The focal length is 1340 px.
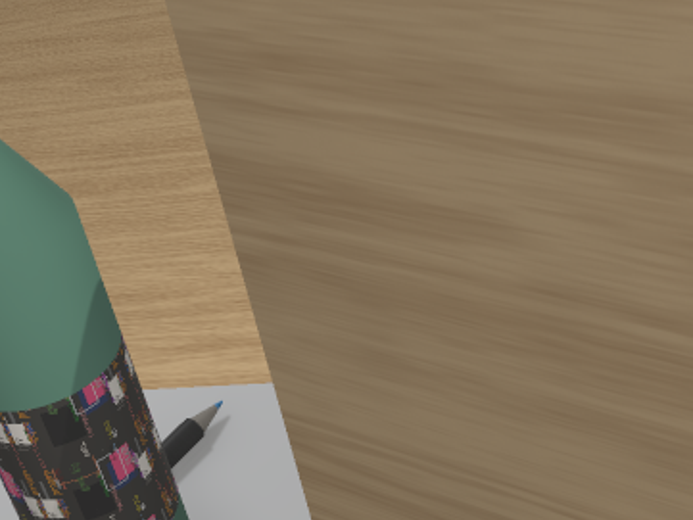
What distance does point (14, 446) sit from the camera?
26.37 inches

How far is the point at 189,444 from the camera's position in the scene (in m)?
0.837

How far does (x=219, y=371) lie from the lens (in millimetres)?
2117

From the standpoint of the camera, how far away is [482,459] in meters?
0.356

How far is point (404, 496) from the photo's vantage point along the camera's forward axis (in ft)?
1.269

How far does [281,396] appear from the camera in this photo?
1.294 feet

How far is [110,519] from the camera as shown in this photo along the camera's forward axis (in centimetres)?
70.2

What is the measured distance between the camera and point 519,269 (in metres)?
0.309
